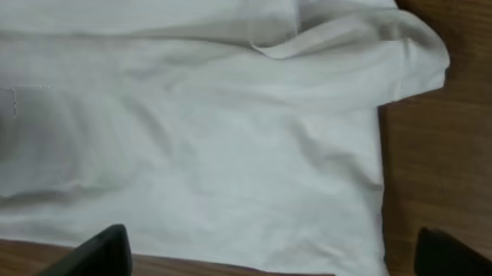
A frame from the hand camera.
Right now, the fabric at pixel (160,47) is 18.3 centimeters from the gripper tips.
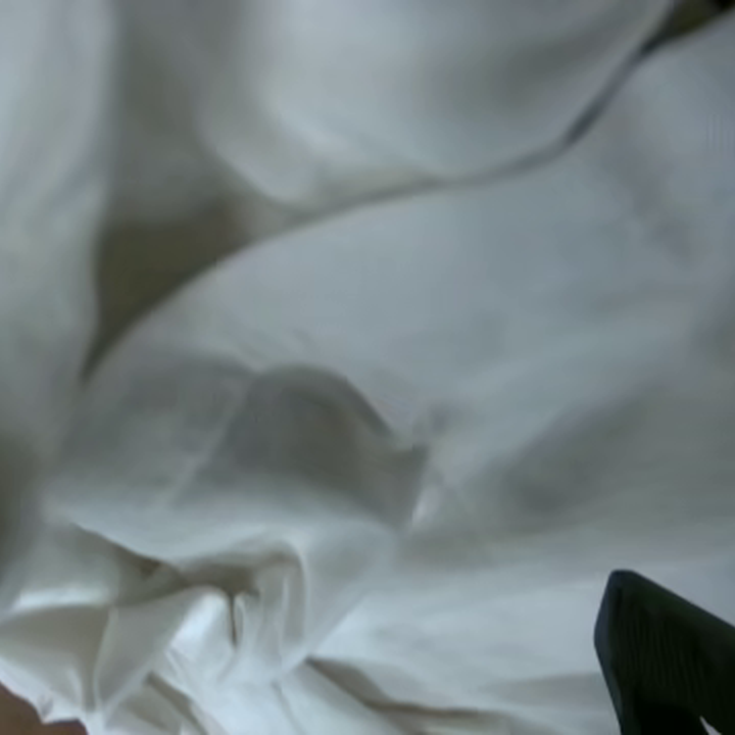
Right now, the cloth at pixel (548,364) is 7.0 centimeters from the gripper tips.
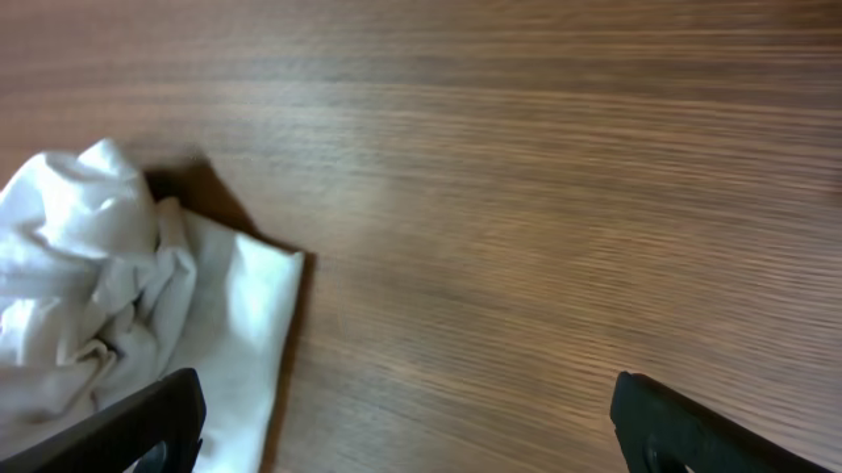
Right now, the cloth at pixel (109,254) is 19.7 centimeters from the gripper tips.
